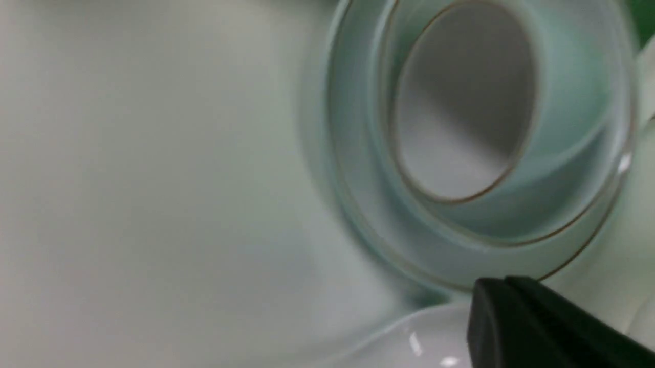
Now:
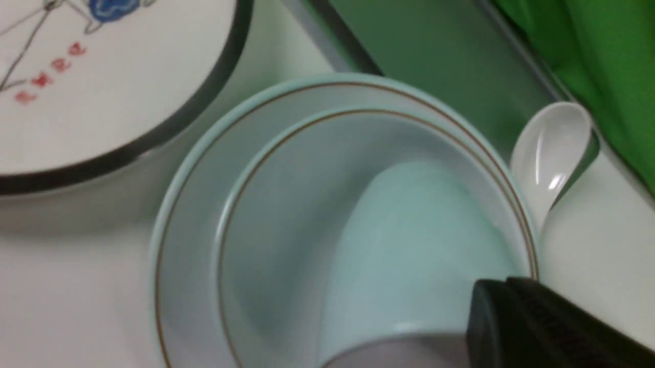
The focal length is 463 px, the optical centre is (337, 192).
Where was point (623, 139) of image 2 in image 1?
out of view
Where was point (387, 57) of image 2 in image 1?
out of view
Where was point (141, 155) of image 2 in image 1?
out of view
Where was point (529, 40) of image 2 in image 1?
out of view
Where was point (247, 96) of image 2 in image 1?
out of view
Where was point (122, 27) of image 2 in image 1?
out of view
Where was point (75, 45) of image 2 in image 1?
out of view
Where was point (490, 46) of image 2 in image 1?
out of view
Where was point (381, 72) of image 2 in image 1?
out of view
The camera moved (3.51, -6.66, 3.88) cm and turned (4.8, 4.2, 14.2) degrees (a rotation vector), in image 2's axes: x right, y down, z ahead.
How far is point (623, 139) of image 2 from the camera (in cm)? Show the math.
Match in image 1: out of view, so can't triangulate
Depth by eye ≈ 27.9 cm
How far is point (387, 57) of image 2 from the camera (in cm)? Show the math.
Match in image 1: out of view, so can't triangulate
Depth by eye ≈ 25.3 cm
